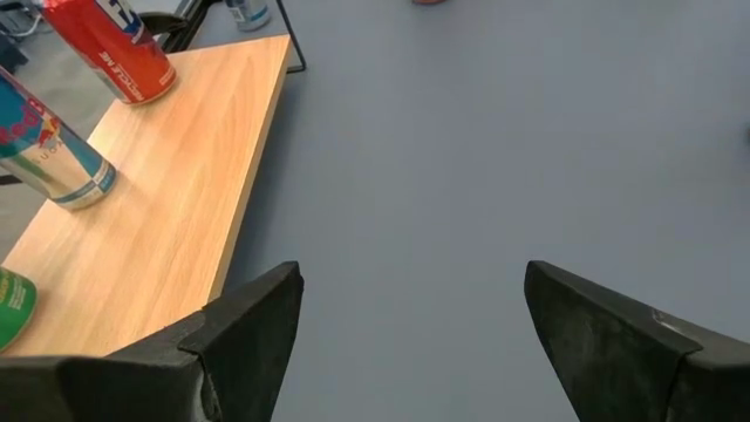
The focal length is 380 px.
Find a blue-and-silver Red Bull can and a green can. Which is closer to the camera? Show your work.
Blue-and-silver Red Bull can: pixel (48, 157), depth ~ 28.5 cm
Green can: pixel (16, 287), depth ~ 25.3 cm
Comparison: 25.3 < 28.5
Closer: green can
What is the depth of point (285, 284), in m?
0.092
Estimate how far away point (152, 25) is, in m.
0.545
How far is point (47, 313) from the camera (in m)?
0.259
